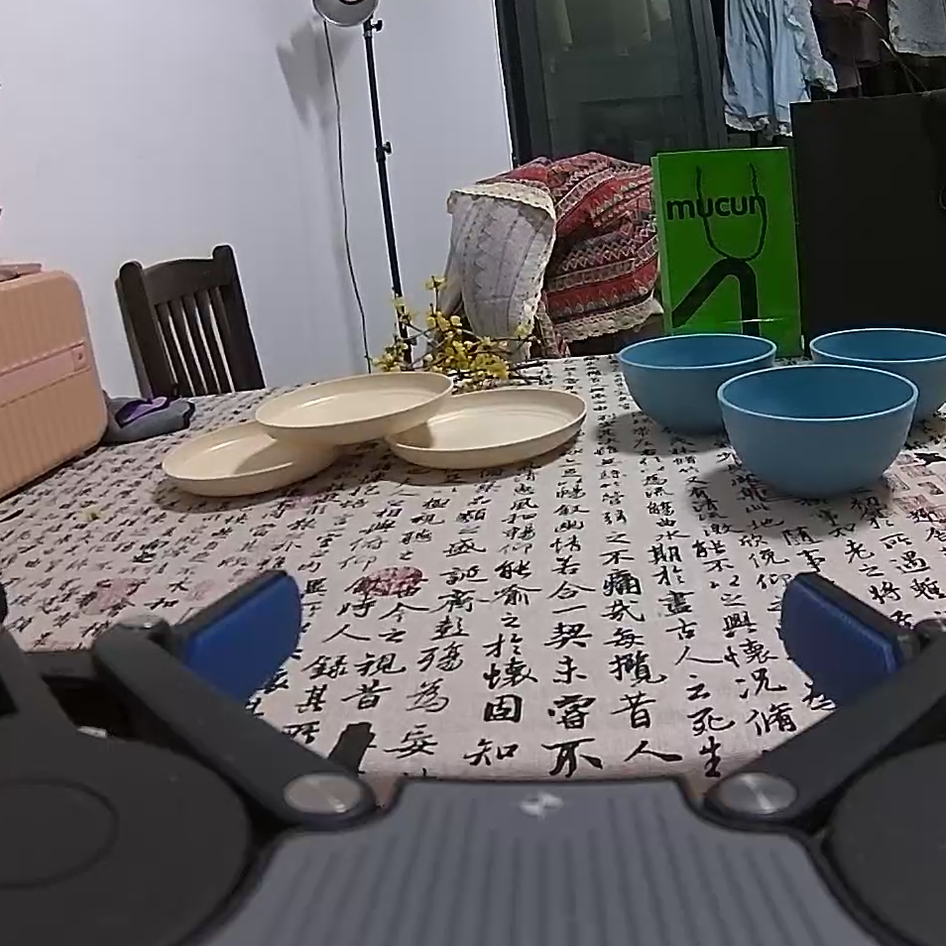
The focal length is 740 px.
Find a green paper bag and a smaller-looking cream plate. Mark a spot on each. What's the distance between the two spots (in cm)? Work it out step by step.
Green paper bag: pixel (726, 204), depth ≈ 88.9 cm
Smaller-looking cream plate: pixel (483, 414), depth ≈ 78.5 cm
Gap across the image ≈ 39.4 cm
Depth gap = 88.9 − 78.5 = 10.4 cm
Distance = √(gap across the image² + depth gap²) = √(39.4² + 10.4²) = 40.7 cm
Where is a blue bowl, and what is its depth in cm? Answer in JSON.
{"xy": [814, 428], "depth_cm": 45.8}
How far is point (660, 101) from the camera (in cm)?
229.3
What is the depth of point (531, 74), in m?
2.244
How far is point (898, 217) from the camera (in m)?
0.796
